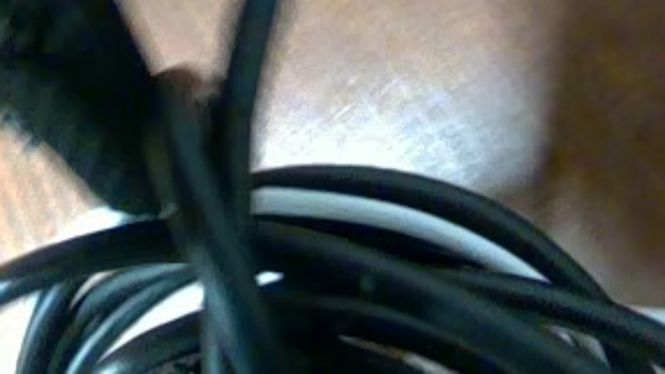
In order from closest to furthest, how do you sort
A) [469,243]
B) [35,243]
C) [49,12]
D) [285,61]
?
1. [49,12]
2. [469,243]
3. [285,61]
4. [35,243]

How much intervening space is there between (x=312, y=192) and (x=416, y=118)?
38 mm

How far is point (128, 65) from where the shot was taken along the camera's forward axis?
8.0cm

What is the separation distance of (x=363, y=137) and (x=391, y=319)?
6.8 cm

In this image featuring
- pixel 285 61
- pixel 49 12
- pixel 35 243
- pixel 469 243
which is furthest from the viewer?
pixel 35 243

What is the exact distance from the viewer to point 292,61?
0.16m

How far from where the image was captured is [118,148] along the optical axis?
82 mm

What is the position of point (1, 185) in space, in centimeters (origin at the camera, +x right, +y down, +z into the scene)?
(-10.0, 0.0, 21.5)

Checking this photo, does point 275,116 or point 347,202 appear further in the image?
point 275,116

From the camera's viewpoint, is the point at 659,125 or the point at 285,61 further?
the point at 285,61

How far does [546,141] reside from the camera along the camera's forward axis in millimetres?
136

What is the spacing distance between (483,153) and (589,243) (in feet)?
0.08

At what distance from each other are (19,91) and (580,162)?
9.3 cm

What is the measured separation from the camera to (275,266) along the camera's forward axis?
89 millimetres

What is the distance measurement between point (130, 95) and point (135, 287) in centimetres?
3.6

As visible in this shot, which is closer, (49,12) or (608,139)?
(49,12)

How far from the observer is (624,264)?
0.426 feet

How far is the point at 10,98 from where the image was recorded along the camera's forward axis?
0.267 ft

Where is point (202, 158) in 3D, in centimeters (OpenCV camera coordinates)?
(-1.4, -0.3, 8.0)

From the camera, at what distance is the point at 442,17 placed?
14.5 cm

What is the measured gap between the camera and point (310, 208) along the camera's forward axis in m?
0.12

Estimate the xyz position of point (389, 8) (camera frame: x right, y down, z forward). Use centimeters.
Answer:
(1.1, -3.6, 15.1)

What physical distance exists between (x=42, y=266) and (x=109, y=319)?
20 millimetres
